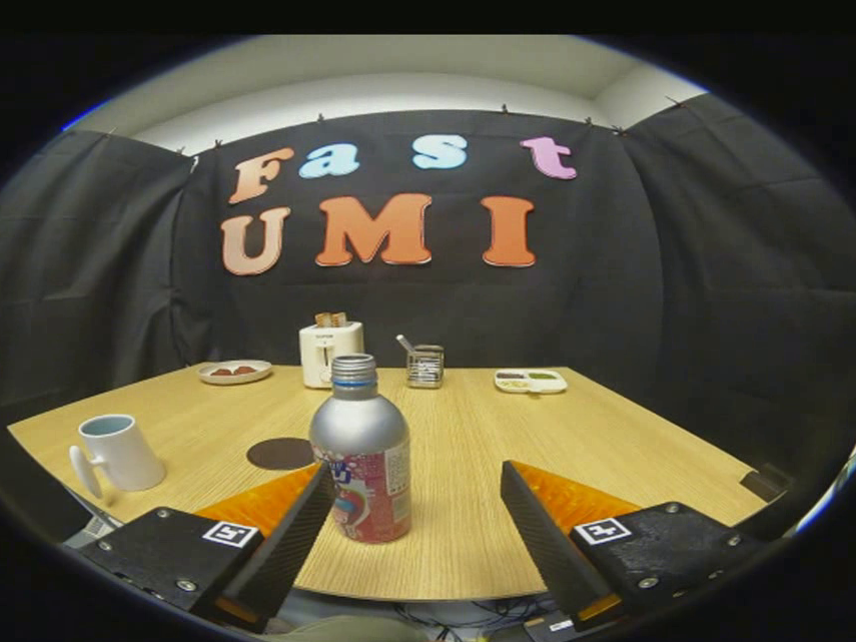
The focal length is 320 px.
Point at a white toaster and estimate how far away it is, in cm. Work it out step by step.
Location: (330, 343)
Endpoints: (301, 359), (363, 352)
Size in pixels = √((363 - 301)² + (359 - 352)²) = 62 px
Real size ≈ 14.8 cm
Depth = focal length · real size / size in pixels = 320 · 14.8 / 62 = 76.4 cm
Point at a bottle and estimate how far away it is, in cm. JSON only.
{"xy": [343, 450], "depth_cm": 19.3}
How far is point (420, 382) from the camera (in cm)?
69.1
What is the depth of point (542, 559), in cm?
7.6
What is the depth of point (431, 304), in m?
0.94
